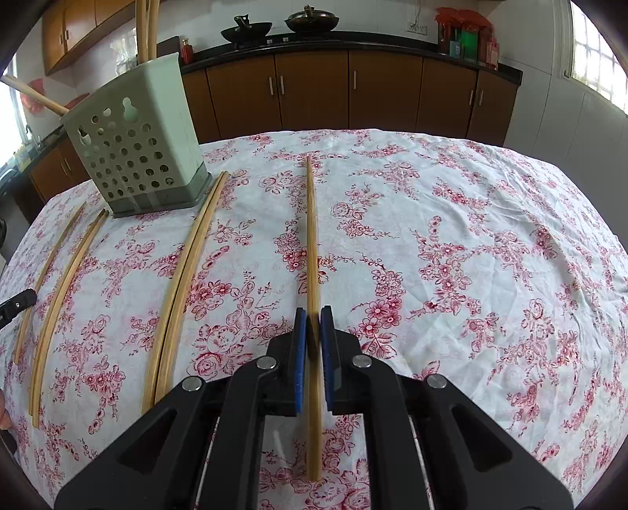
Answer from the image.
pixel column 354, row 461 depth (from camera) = 8 centimeters
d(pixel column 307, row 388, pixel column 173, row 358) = 8 centimeters
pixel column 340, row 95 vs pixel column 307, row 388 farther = pixel column 340, row 95
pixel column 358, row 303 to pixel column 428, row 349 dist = 5 centimeters
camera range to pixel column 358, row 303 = 13 centimeters
